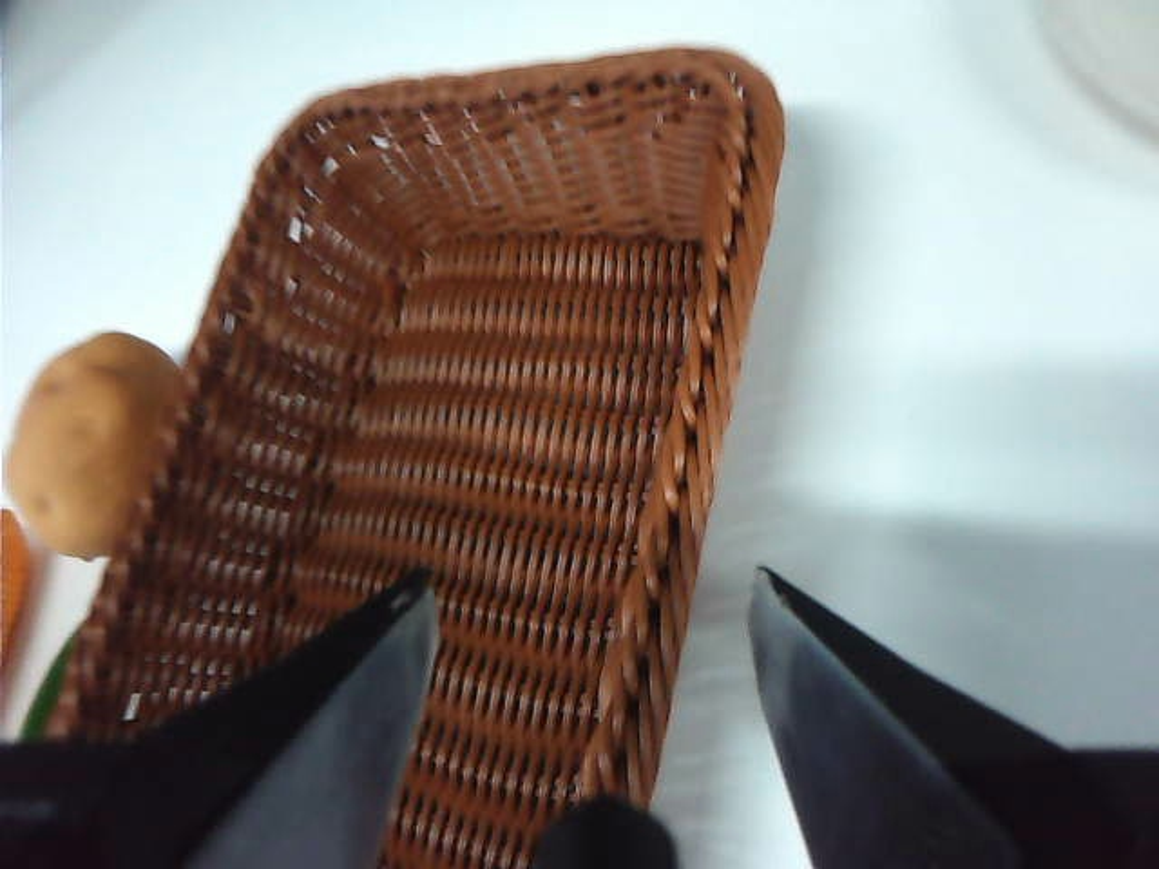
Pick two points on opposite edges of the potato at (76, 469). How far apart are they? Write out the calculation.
Physical size ≈ 8.4 cm
Endpoints: (43, 545), (135, 338)
Size in the image = sqrt((135 - 43)^2 + (545 - 338)^2) = 227 px
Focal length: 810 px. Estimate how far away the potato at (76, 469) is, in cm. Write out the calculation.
Depth = focal length * physical size / size in the image = 810 * 8.4 / 227 = 30.0 cm
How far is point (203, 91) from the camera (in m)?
0.467
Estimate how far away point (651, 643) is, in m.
0.188
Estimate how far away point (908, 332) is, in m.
0.251
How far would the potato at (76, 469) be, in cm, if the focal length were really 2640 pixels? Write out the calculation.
Depth = focal length * physical size / size in the image = 2640 * 8.4 / 227 = 97.7 cm
